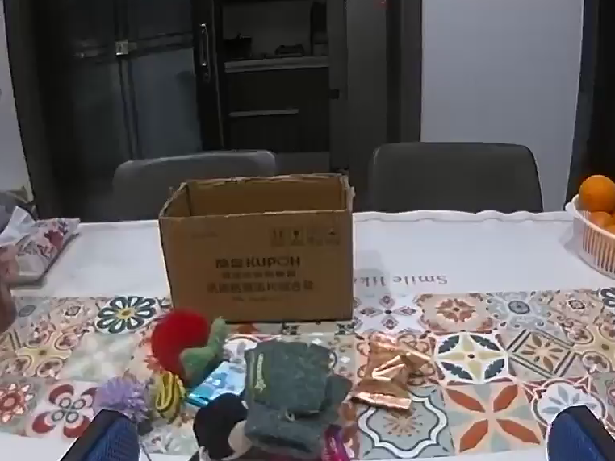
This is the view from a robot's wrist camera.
I need the width of the cardboard box at (251, 249). Tell me briefly.
Around 0.23 metres across.
Please report the distance between the lens and the red pompom at (179, 330). Answer in a sentence.
It's 0.51 metres away.
Roughly how far is the cardboard box at (251, 249) from the red pompom at (179, 330) in the actual scene? Tell me briefly.
Looks like 0.13 metres.
What distance separates the cardboard box at (251, 249) from the camera? Tell me briefly.
Somewhere near 0.58 metres.
